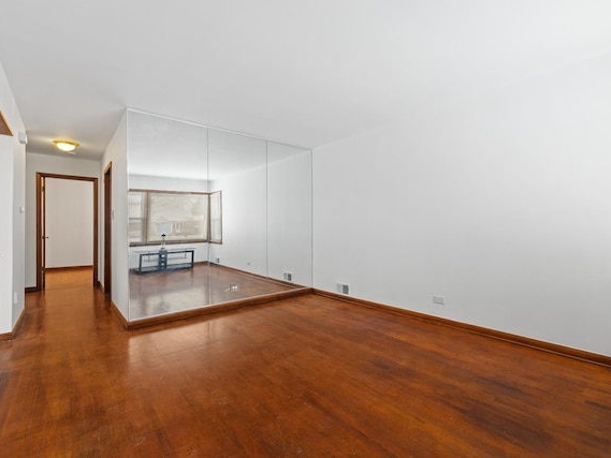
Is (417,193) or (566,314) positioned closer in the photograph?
(566,314)

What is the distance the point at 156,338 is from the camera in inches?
126

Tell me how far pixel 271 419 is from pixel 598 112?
3.60 meters

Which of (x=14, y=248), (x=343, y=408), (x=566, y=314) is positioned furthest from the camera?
(x=14, y=248)

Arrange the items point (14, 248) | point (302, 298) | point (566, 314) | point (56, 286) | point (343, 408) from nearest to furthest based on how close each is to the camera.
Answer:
point (343, 408) < point (566, 314) < point (14, 248) < point (302, 298) < point (56, 286)

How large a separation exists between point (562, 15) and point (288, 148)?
3.79m

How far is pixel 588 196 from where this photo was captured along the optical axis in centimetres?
262

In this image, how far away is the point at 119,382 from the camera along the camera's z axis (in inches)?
90.6

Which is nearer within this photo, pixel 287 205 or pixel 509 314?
pixel 509 314

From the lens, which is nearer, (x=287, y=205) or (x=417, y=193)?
(x=417, y=193)

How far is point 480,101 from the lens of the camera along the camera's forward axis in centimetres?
327

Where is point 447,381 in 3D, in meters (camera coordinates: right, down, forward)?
(1.10, 1.19, 2.32)

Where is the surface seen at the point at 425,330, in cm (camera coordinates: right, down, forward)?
(138, 117, 342)

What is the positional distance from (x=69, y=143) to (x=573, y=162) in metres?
6.61

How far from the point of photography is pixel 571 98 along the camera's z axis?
2.70 metres

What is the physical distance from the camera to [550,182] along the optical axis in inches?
111

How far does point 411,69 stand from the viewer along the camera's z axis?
2711 mm

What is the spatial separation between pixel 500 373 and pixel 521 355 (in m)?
0.52

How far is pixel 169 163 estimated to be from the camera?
3.88 m

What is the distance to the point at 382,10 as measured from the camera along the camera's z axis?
197 cm

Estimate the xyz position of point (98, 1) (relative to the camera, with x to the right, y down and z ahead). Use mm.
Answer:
(-1293, -1421, 1865)

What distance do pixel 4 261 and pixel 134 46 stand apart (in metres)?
2.59

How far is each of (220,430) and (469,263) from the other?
2.98m
